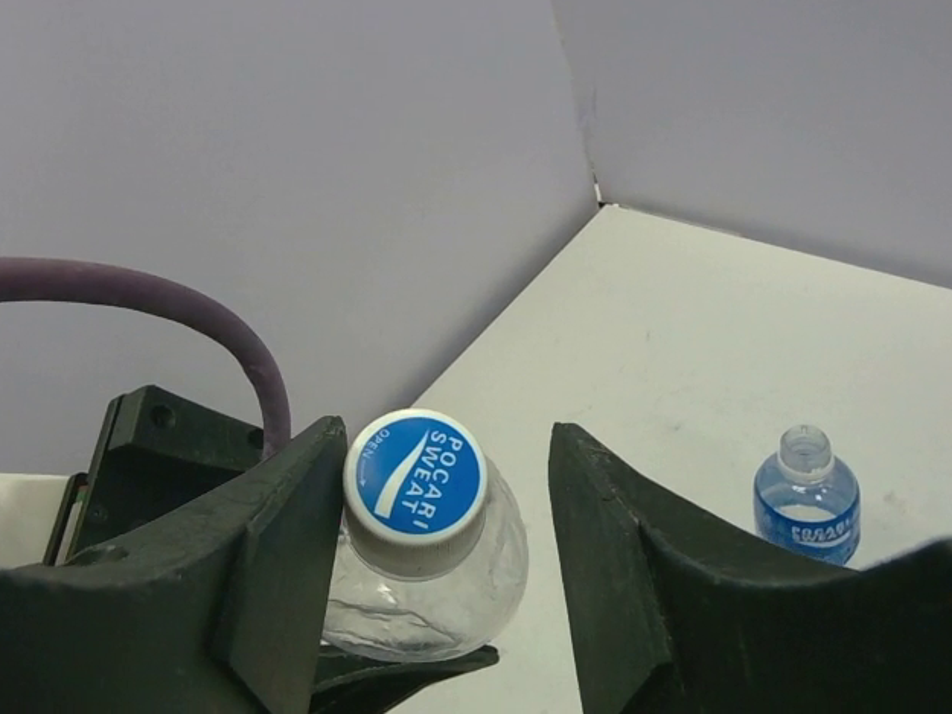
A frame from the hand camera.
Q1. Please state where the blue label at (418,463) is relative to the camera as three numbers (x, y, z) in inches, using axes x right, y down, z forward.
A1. (-0.3, 0.9, 5.2)

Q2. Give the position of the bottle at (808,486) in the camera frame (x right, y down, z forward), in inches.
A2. (8.4, 3.3, 15.8)

